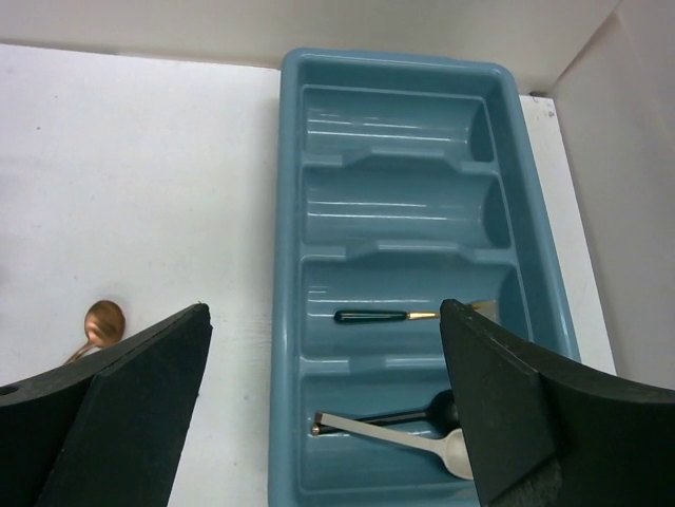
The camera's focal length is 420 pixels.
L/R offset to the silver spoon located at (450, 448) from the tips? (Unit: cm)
11.3 right
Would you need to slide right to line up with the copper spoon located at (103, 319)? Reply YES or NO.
NO
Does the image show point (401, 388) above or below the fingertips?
below
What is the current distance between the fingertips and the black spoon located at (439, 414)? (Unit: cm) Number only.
33.7
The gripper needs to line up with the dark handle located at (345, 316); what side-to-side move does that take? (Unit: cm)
1.3 right
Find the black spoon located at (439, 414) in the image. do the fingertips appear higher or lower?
higher
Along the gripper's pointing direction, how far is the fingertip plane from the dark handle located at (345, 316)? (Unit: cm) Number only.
17.0
